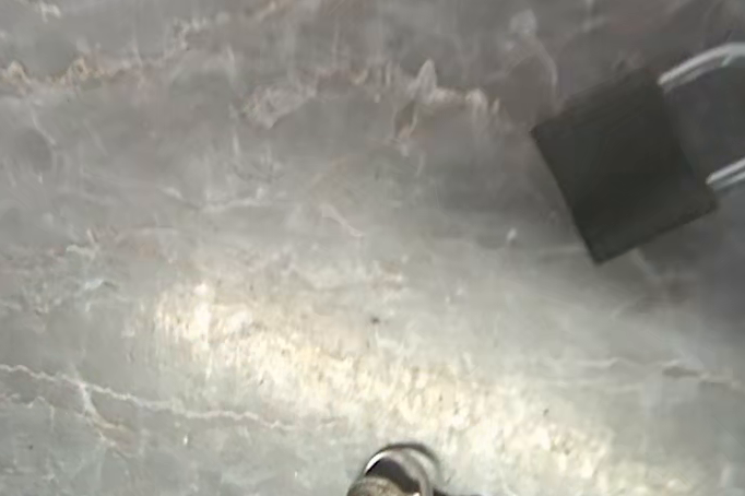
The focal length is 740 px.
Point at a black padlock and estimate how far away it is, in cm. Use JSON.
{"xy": [610, 144], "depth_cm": 15.7}
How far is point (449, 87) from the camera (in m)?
0.18
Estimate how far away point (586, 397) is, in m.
0.18
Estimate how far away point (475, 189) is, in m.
0.18
